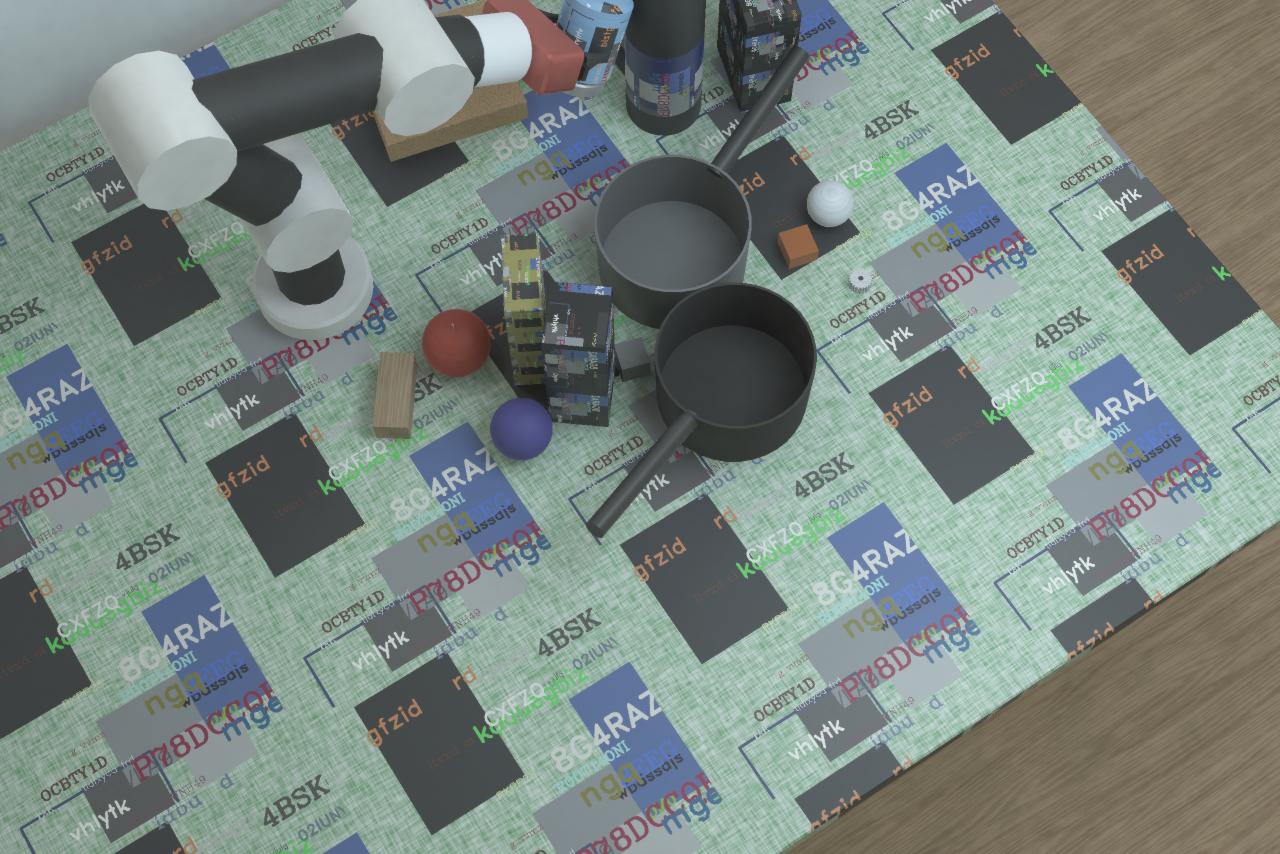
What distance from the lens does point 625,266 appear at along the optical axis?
2201 mm

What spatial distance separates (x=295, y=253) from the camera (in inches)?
78.89

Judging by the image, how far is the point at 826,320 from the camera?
217.7 centimetres

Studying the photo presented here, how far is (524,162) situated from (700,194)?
0.21 m

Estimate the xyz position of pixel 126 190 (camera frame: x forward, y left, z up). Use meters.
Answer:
(2.247, 0.586, 0.270)

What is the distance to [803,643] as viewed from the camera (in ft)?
6.65

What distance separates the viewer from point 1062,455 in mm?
2111

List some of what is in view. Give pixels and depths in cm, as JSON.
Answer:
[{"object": "gear", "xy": [860, 281], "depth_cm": 218.1}, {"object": "block", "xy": [798, 246], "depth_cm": 219.0}]

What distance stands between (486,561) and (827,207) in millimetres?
546

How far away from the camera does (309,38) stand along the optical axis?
91.71 inches

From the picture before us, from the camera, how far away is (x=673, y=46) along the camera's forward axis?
6.931ft

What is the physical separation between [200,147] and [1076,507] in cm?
97.5

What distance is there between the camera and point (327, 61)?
1.85 m

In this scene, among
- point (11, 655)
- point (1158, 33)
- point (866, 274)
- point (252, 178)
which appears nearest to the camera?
point (252, 178)

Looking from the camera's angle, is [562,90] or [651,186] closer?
[562,90]

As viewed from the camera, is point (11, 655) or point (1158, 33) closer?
point (11, 655)

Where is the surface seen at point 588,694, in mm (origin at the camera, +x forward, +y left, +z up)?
(2007, 53, -273)

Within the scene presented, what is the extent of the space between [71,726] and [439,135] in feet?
2.52
